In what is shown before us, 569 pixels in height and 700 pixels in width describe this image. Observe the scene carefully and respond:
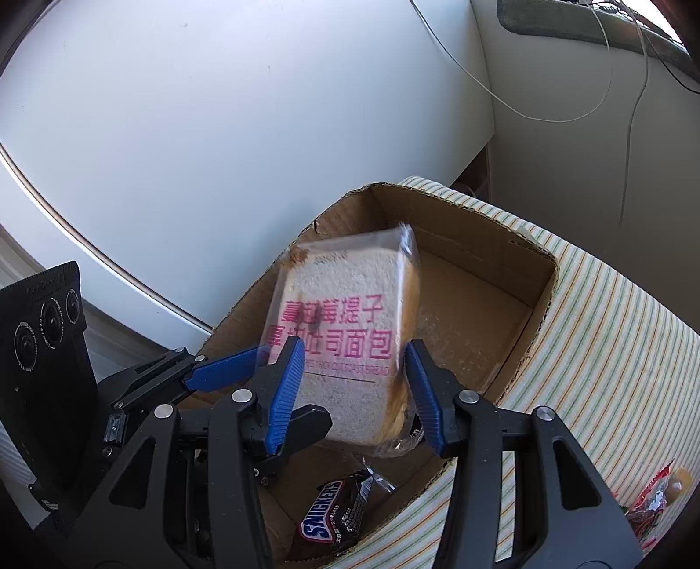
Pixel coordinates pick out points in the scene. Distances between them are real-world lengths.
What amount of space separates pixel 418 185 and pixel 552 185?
15.72 inches

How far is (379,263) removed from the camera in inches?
5.32

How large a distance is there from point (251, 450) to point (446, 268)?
18.9cm

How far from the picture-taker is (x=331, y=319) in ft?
0.444

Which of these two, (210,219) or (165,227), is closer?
(165,227)

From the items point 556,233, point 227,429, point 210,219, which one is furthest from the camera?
point 556,233

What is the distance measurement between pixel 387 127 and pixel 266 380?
30.5cm

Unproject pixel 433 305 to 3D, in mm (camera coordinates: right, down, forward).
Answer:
(63, 16, 197)

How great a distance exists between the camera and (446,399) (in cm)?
8.0

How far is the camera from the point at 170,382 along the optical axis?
0.400ft

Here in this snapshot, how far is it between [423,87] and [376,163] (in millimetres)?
135

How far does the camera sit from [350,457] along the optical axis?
15.9 cm

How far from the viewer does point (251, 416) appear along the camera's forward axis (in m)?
0.072

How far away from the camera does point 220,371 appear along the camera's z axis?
136 mm

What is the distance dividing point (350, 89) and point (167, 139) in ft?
0.601

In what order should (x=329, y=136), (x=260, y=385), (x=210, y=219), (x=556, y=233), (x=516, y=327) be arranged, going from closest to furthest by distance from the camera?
(x=260, y=385) → (x=516, y=327) → (x=210, y=219) → (x=329, y=136) → (x=556, y=233)

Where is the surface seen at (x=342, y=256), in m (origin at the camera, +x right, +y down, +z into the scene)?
(-0.004, -0.015, 0.146)

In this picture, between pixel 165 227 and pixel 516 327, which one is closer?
pixel 516 327

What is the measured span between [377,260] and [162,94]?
198mm

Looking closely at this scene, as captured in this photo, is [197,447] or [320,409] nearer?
[197,447]

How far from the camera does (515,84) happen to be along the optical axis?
0.320 metres

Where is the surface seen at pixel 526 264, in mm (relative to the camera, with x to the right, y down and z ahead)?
(109, -11, 141)

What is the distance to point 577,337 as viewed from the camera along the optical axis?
140 mm
